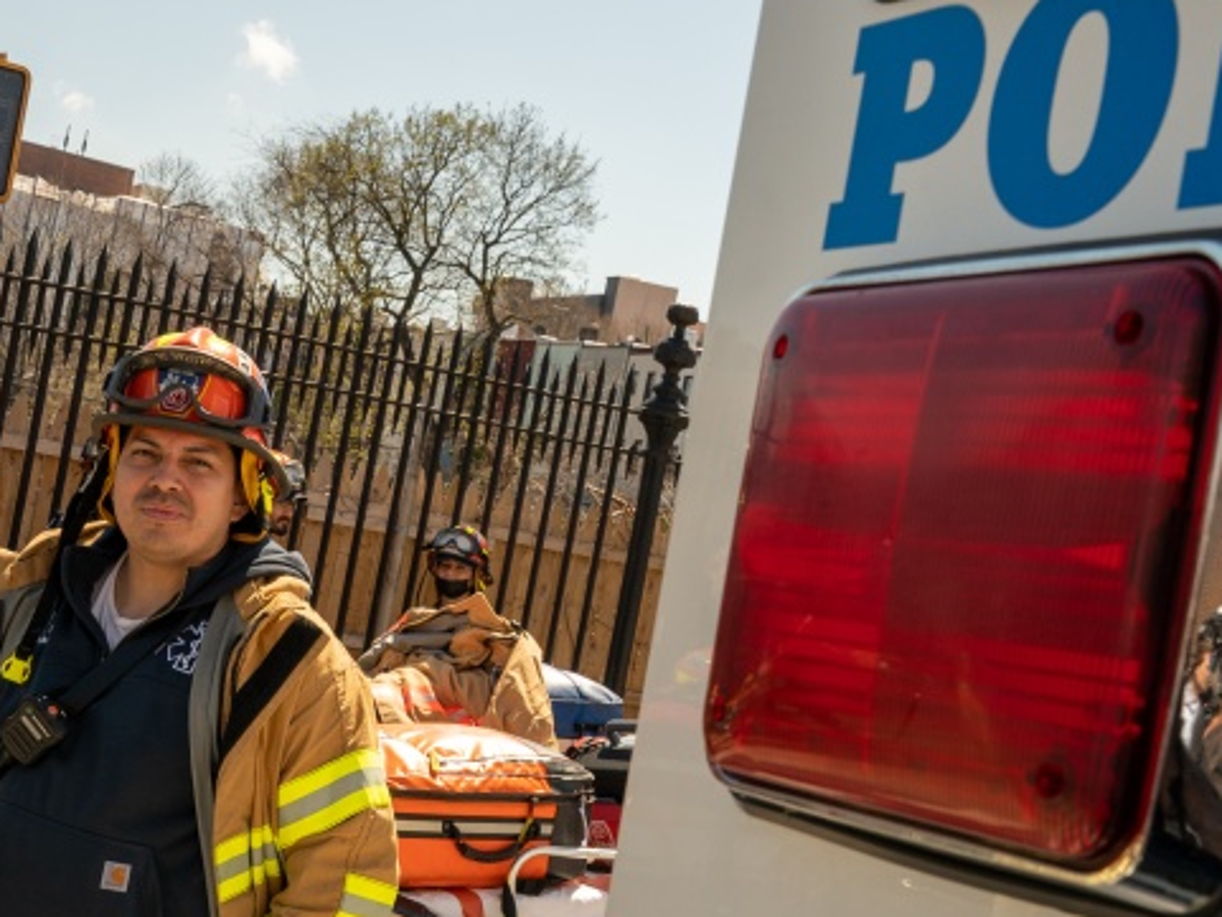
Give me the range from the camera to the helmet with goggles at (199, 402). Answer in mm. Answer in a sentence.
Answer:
The estimated depth of the helmet with goggles at (199, 402) from the camera is 4324 mm.
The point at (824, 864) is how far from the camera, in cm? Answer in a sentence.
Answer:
The point at (824, 864) appears at a camera distance of 258.8 cm.
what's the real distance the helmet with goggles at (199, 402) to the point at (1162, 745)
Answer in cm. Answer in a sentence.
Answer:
The distance of the helmet with goggles at (199, 402) from the point at (1162, 745) is about 222.7 cm.
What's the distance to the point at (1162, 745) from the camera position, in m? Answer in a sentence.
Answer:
Looking through the camera, the point at (1162, 745) is about 2.377 m away.
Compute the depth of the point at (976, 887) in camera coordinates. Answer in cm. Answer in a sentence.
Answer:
From the viewpoint of this photo, the point at (976, 887) is 248.5 cm away.
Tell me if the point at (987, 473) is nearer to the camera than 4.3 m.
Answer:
yes
